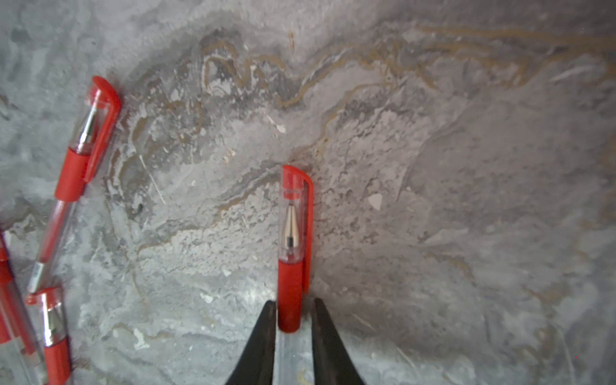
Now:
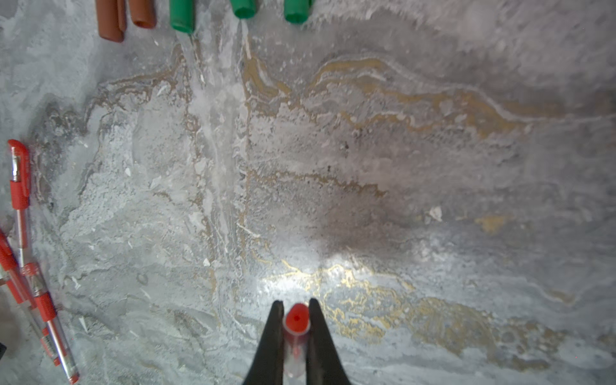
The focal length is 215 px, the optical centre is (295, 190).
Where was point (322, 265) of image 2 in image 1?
out of view
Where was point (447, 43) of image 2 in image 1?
out of view
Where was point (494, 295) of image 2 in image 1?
out of view
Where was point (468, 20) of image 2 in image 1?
out of view
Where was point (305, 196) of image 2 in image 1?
out of view
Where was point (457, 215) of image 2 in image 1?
out of view
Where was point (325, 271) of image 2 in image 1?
out of view
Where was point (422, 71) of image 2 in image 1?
out of view
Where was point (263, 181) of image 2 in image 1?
out of view
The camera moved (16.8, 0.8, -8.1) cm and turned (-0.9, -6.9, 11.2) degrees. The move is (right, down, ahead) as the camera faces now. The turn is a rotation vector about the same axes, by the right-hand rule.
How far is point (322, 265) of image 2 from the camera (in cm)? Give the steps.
Same point in image 1: out of view, so can't triangulate
Depth ≈ 12.5 cm
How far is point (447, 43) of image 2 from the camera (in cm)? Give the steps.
Same point in image 1: out of view, so can't triangulate
Depth ≈ 8.7 cm
